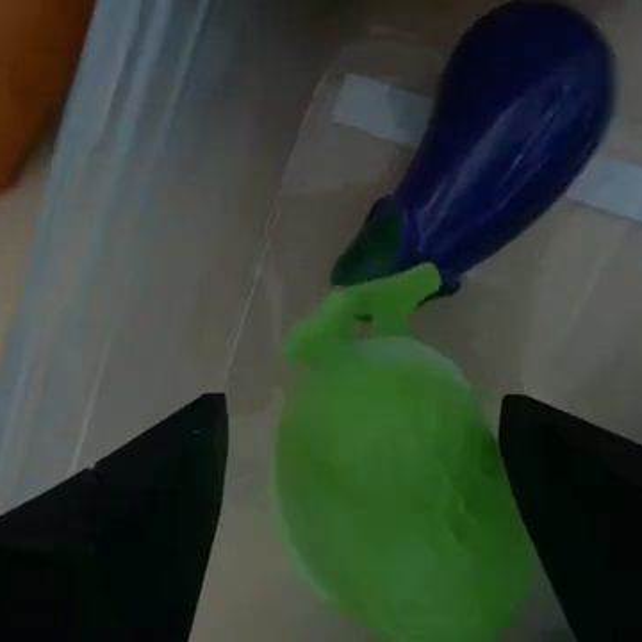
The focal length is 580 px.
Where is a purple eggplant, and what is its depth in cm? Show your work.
Position in the image: (507, 132)
Edges: (425, 131), (553, 202)
Size in the image = √((553 - 425)² + (202 - 131)²) = 146 px
Physical size ≈ 3.0 cm
Depth = focal length · physical size / size in the image = 580 · 3.0 / 146 = 11.9 cm
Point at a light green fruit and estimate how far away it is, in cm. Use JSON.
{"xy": [391, 464], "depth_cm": 10.8}
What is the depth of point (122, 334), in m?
0.148
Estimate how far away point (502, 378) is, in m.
0.150
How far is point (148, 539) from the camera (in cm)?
6.9
